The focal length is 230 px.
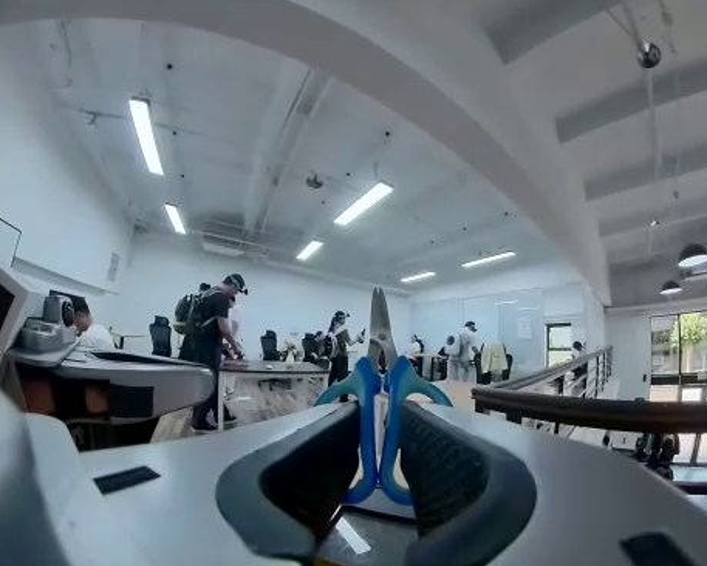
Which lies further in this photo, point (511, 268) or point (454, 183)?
point (511, 268)

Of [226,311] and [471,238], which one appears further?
[471,238]

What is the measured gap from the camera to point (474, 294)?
16.746ft

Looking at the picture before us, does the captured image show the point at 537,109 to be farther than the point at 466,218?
No

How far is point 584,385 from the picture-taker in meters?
1.84

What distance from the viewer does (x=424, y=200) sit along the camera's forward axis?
390.9cm

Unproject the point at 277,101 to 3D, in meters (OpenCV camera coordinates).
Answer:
(-0.820, -1.851, 2.048)

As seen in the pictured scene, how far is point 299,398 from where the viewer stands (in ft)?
12.12

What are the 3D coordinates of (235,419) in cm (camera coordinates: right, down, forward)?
(-144.7, 161.1, 245.4)

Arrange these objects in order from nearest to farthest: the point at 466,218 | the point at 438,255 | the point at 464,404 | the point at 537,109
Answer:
the point at 464,404 < the point at 537,109 < the point at 466,218 < the point at 438,255

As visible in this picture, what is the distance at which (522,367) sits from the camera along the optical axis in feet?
12.56

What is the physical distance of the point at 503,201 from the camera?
3.48 metres

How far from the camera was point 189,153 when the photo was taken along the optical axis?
2.85 metres

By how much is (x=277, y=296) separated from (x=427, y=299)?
3877 mm

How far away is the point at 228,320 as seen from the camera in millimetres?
2302

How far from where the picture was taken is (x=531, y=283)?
4.18 meters

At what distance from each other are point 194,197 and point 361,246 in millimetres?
4028

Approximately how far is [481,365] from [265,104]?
3.96 meters

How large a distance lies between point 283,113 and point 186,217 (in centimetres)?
384.8

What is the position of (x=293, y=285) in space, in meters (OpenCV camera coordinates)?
(-1.511, 0.053, 5.830)

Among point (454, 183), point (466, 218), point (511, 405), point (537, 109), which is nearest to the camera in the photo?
point (511, 405)

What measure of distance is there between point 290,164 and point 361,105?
4.804ft

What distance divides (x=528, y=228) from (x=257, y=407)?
587.5 cm
